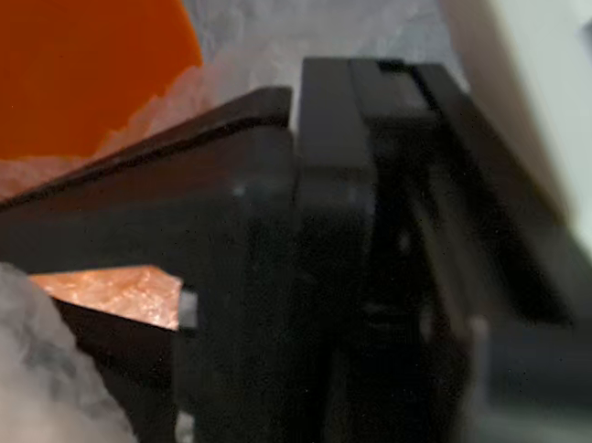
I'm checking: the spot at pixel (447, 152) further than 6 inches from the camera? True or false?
False.
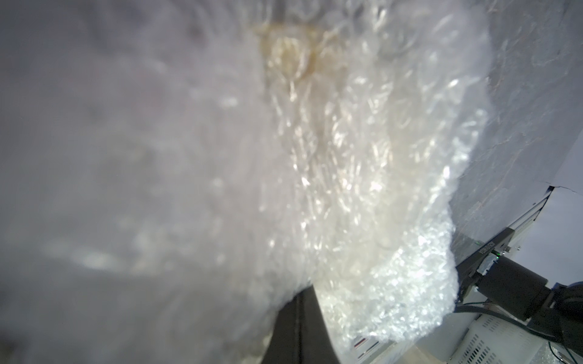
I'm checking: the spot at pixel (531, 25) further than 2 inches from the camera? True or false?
True.
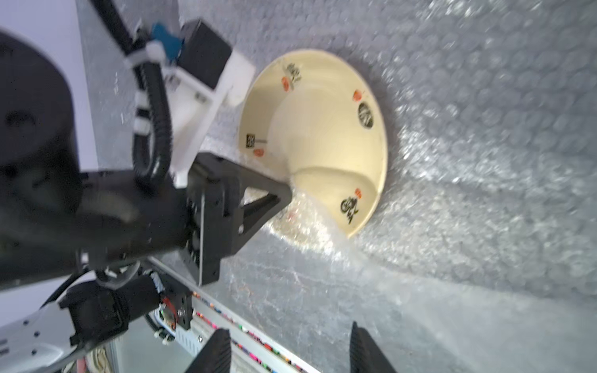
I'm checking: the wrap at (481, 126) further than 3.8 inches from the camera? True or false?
True.
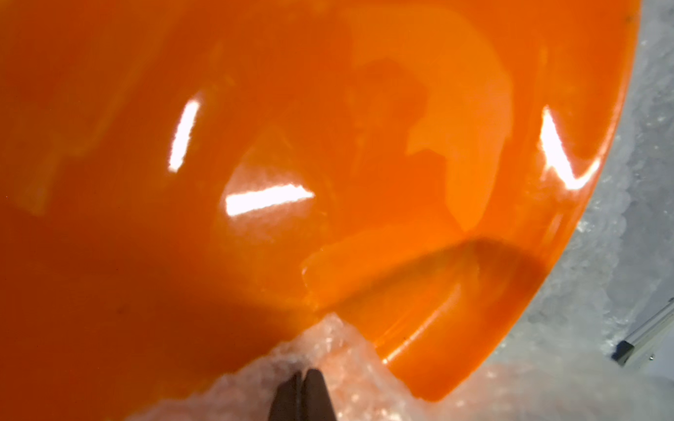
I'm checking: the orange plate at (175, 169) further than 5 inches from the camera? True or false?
False.
